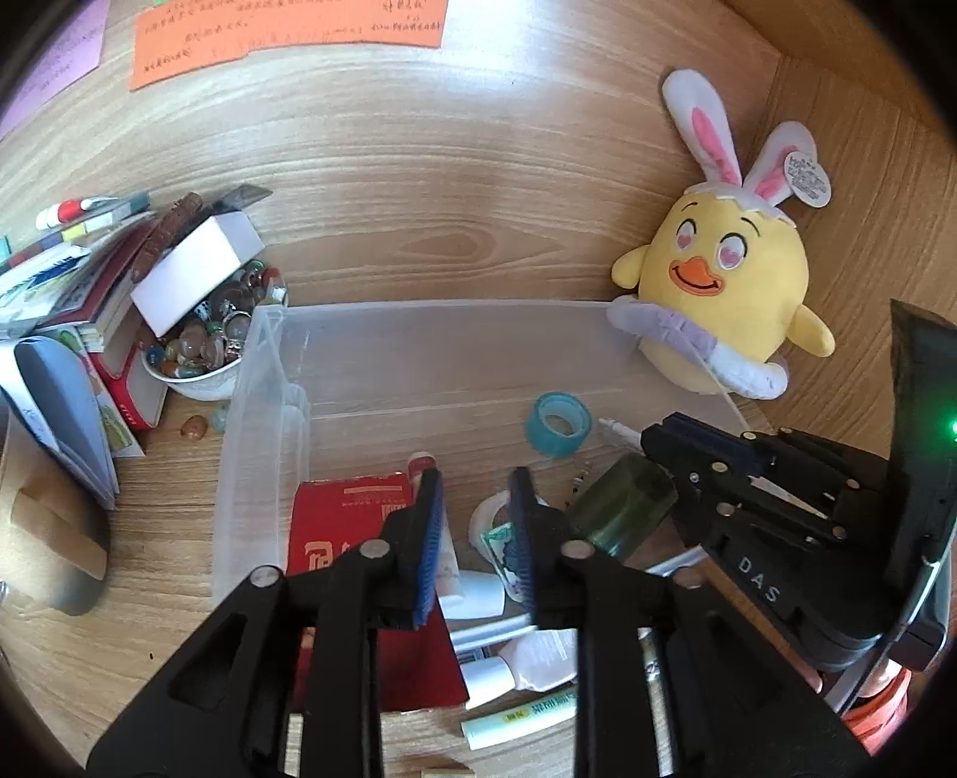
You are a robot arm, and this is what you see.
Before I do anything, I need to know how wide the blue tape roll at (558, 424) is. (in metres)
about 0.038 metres
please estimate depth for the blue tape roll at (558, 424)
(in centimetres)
about 22.9 centimetres
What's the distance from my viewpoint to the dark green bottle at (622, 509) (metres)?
about 0.160 metres
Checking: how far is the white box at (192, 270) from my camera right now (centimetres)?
about 14.4 centimetres
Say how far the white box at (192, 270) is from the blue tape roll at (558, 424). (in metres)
about 0.236 metres
